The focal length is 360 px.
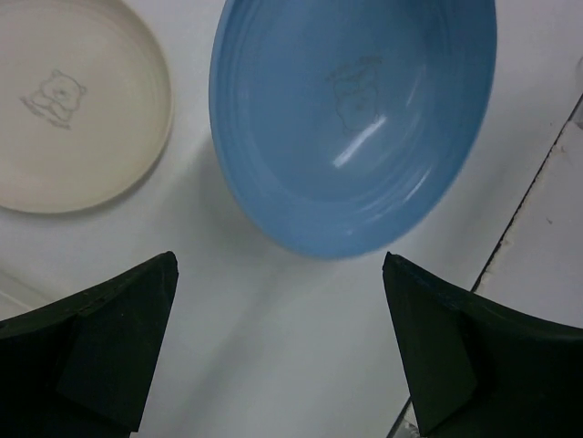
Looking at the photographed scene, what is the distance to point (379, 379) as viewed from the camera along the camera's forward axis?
0.38 m

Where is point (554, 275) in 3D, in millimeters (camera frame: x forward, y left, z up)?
(431, -317, -68)

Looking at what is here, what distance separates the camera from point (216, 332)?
1.125ft

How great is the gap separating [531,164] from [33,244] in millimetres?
533

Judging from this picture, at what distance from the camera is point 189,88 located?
0.34 m

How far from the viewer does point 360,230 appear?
236mm

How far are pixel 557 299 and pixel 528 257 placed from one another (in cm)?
6.9

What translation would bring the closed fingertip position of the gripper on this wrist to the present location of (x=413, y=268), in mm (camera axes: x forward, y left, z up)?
(-27, -47, 2)

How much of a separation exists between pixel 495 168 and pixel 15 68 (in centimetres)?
48.9

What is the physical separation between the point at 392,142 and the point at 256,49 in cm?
10.9

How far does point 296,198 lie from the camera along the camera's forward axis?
21.5cm

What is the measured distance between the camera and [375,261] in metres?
0.38

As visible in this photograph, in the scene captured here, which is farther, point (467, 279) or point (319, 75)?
point (467, 279)

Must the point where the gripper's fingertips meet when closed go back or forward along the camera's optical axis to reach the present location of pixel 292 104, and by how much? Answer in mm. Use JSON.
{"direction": "forward", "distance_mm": 48}

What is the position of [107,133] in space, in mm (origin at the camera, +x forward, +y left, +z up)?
(315, 166, 76)

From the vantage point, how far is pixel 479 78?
0.723 ft

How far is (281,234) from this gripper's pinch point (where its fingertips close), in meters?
0.05

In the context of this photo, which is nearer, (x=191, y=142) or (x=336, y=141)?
(x=336, y=141)

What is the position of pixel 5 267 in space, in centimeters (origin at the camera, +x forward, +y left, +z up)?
(30.0, 24.6, -4.1)

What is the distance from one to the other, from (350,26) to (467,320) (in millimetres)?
176

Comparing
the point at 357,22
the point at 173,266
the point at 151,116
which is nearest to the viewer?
the point at 173,266

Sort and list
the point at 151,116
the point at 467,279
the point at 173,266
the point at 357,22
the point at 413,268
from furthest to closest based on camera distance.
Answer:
the point at 467,279
the point at 151,116
the point at 357,22
the point at 173,266
the point at 413,268

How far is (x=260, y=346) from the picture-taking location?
13.91 inches

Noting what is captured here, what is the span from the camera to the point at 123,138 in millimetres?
318

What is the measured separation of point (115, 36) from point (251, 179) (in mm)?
234

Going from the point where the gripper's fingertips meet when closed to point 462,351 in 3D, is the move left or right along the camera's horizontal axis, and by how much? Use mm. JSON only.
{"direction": "right", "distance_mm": 45}

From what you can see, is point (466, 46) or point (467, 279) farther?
point (467, 279)
